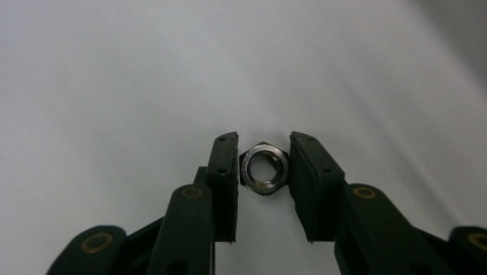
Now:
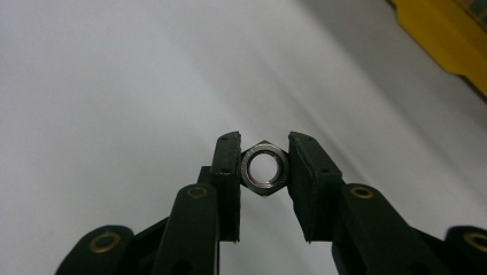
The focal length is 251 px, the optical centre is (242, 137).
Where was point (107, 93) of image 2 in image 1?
[138, 117]
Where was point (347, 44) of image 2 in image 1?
[467, 53]
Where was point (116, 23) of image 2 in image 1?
[148, 20]
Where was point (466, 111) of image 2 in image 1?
out of view
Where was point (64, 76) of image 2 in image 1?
[85, 92]
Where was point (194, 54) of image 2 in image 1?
[251, 65]
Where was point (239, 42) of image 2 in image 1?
[312, 50]
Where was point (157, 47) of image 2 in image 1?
[202, 55]
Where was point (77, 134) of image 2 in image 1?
[102, 170]
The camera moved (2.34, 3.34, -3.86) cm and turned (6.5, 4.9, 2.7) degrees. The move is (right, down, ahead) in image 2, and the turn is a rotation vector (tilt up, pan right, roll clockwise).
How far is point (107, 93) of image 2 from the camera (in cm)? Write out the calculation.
In image 1: (138, 117)
Lens distortion: small
Corrected for the turn = (138, 117) rotated by (-6.5, -4.9, -2.7) degrees = (112, 151)
Shift in y = 151 - 93 = 58 px
Pixels from centre = 151 - 137 = 14 px
Depth = (focal length * move down - pixels from centre * move ahead) / shift = (251 * 3.34 - 14 * (-3.86)) / 58 = (838.34 - (-54.04)) / 58 = 892.38 / 58 = 15.4 cm
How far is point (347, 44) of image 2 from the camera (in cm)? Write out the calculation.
In image 1: (467, 53)
Lens distortion: small
Corrected for the turn = (467, 53) rotated by (-6.5, -4.9, -2.7) degrees = (422, 79)
Shift in x = 422 - 347 = 75 px
Pixels from centre = 422 - 242 = 180 px
Depth = (focal length * move right - pixels from centre * move ahead) / shift = (251 * 2.34 - 180 * (-3.86)) / 75 = (587.34 - (-694.8)) / 75 = 1282.14 / 75 = 17.1 cm
